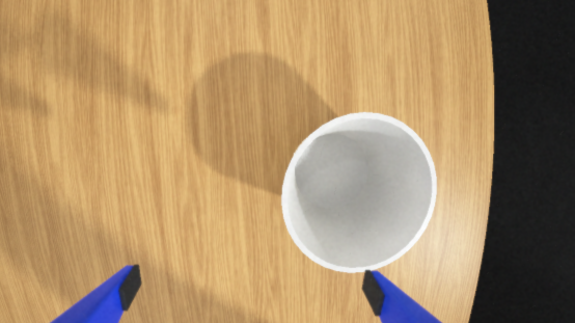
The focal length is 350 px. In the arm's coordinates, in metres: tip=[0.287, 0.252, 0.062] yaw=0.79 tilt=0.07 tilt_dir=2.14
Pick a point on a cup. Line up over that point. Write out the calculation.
Cup: pixel (359, 192)
Where the gripper would land: (250, 195)
Offset right in the picture ≈ 0.082 m
Offset up in the picture ≈ 0.004 m
Picture right, in the arm's axes = (cos(yaw), sin(yaw)) = (cos(0.79), sin(0.79)) = (0.704, 0.710)
Picture up, in the arm's axes = (-sin(yaw), cos(yaw)) = (-0.710, 0.704)
Move = offset right · picture right + offset up · picture up = 0.082 · (0.704, 0.710) + 0.004 · (-0.710, 0.704) = (0.055, 0.061) m
Goal = tip + move = (0.287, 0.252) + (0.055, 0.061) = (0.342, 0.313) m
Distance to move = √(0.055² + 0.061²) = 0.082 m
Lined up before moving (within 0.02 m)? 0.082 ≥ 0.02, so no
